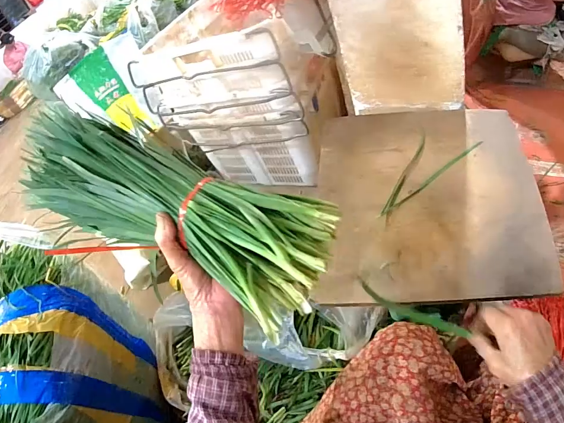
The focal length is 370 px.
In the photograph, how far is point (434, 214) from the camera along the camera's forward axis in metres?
0.587

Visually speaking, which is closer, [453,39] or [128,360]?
[453,39]

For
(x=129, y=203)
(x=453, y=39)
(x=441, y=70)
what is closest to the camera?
(x=129, y=203)

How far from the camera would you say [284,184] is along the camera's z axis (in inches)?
49.40

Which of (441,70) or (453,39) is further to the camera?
(441,70)

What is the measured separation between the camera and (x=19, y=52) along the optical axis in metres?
3.758

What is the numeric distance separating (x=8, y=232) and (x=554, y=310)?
1265 mm

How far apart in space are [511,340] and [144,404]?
738 millimetres

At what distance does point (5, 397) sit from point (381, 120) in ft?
3.020

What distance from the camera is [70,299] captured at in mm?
596

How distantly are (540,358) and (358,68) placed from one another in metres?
0.669

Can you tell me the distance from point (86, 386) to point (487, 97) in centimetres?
161.8

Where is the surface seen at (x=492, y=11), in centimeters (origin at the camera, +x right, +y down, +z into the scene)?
(78.1, -76.1, 105.0)

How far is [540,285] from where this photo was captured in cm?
46.4

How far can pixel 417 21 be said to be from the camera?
613 millimetres

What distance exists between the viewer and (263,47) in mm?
804

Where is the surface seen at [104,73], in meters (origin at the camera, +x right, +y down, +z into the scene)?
(-0.701, -0.554, 1.252)

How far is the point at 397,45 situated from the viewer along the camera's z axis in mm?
671

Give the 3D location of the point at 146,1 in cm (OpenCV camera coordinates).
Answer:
(-84.6, -132.5, 189.7)

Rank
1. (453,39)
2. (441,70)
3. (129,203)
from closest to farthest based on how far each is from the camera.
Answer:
(129,203)
(453,39)
(441,70)

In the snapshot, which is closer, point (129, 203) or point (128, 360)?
point (129, 203)

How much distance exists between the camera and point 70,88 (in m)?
1.175

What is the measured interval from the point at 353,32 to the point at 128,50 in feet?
3.328
